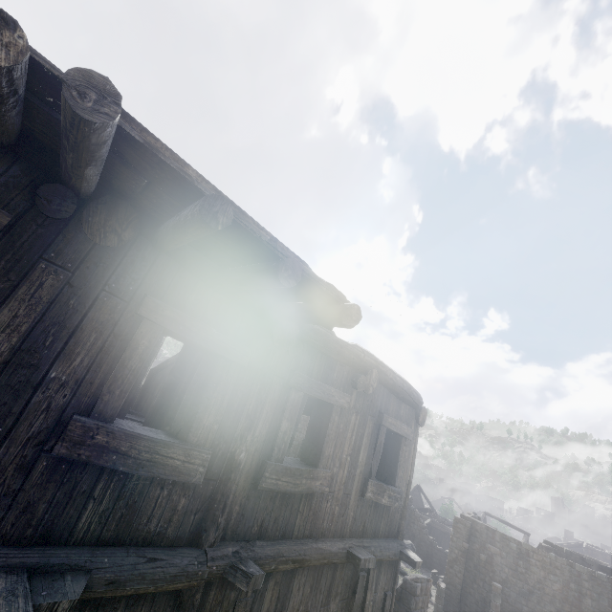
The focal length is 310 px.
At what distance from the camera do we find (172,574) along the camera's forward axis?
2770 mm

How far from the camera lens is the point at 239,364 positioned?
356cm

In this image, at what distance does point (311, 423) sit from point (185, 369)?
231cm

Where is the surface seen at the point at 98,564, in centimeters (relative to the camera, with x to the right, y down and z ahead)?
(-163, 203, 240)

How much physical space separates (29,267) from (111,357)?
0.91 metres

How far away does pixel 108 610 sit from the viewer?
2539 mm

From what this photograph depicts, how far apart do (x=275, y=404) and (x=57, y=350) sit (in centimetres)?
238

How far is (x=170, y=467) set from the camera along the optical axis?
2.87m

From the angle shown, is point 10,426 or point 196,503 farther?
point 196,503

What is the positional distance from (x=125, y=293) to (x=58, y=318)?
527mm

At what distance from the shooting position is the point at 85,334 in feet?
8.34

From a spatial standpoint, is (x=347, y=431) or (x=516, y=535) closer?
(x=347, y=431)

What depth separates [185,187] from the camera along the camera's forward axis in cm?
207

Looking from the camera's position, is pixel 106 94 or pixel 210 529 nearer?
pixel 106 94

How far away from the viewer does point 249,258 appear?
283cm

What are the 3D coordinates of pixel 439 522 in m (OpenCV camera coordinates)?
(17.30, 28.09, 39.69)

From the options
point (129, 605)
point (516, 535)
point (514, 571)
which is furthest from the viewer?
point (516, 535)

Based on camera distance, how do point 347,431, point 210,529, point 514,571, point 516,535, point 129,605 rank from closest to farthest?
point 129,605, point 210,529, point 347,431, point 514,571, point 516,535

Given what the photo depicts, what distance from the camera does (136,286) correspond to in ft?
9.34

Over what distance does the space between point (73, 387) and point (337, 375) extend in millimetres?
3384

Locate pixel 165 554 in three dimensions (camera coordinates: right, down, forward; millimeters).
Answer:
(-1284, 2274, 2805)

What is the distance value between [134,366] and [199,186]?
174 centimetres

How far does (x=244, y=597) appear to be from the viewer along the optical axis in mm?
3389
